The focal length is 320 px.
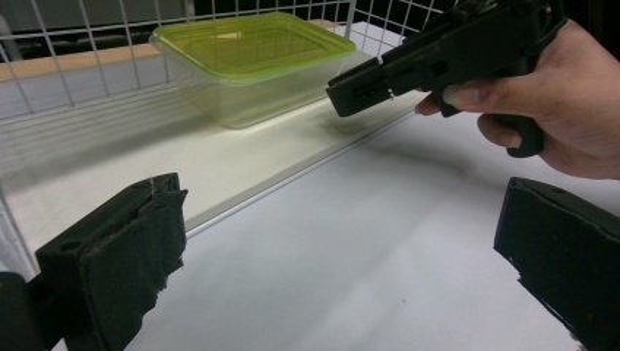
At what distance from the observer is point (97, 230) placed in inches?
2.40

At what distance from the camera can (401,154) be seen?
285 mm

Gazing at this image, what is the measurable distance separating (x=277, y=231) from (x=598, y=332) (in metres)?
0.16

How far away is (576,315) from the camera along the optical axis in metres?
0.07

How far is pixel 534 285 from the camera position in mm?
79

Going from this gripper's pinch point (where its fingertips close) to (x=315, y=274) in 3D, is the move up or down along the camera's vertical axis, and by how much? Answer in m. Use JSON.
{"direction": "down", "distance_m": 0.049}

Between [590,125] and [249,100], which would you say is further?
[249,100]

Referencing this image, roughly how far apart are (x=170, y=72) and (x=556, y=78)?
11.93 inches

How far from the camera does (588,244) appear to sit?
0.217 feet

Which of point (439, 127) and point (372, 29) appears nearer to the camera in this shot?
point (439, 127)

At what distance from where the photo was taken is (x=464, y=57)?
0.18m

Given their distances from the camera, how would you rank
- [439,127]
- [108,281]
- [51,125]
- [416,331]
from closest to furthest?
[108,281] → [416,331] → [51,125] → [439,127]

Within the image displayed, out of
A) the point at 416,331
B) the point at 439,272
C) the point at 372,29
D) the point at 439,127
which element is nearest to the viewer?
the point at 416,331

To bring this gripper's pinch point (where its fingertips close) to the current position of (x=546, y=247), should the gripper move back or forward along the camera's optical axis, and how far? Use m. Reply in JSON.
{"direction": "back", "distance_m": 0.038}

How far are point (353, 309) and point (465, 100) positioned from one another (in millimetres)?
143

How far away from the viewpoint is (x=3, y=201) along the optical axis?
0.17m

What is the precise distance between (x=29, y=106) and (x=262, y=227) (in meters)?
0.20

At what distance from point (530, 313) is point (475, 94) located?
0.13 meters

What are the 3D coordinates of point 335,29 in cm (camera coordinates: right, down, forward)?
(4.0, -22.9, 49.8)

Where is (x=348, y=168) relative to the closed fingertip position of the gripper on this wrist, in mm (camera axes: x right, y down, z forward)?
(22, -13, 145)

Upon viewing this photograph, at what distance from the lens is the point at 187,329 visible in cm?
14.9

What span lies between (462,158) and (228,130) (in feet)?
0.69

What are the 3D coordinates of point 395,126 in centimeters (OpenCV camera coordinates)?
(8.6, -5.0, 32.1)

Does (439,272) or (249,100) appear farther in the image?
(249,100)

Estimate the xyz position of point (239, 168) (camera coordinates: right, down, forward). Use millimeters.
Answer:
(-49, -5, 218)

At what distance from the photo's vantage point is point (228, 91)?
0.22 metres

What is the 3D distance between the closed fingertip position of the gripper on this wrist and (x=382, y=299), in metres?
0.09
